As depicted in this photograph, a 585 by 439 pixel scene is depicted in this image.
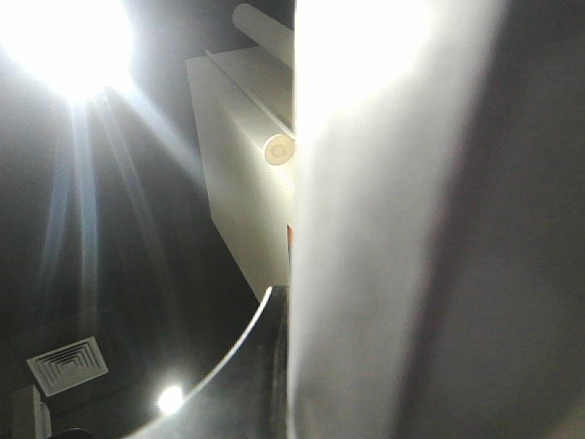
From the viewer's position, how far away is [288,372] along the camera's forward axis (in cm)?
8.3

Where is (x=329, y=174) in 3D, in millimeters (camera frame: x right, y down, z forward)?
(5, -6, 68)

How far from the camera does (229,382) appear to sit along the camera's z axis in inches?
3.14

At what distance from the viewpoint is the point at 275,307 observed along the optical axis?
0.339 ft

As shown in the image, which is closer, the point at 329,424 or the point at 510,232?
the point at 510,232

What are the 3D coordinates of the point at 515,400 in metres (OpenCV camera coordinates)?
(0.028, 0.023, 0.062)

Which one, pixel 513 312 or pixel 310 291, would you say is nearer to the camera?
pixel 513 312

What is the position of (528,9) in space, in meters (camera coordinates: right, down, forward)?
(0.020, -0.018, 0.040)

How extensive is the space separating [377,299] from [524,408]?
0.080 feet

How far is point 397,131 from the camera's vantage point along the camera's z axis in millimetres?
53

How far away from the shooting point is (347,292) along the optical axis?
0.067m

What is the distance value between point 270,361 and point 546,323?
0.047 m

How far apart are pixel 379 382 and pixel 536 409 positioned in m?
0.021

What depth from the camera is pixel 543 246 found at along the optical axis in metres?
0.050

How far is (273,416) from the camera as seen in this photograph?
2.89 inches

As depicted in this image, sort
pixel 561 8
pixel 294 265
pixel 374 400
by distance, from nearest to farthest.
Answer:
pixel 561 8 → pixel 374 400 → pixel 294 265

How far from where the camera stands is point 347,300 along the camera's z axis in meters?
0.067

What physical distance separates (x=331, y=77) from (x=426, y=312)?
32mm

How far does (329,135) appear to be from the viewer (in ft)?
0.217

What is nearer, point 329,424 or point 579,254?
point 579,254

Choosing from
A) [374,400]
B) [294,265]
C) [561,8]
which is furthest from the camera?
[294,265]

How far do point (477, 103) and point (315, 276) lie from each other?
3.8 cm
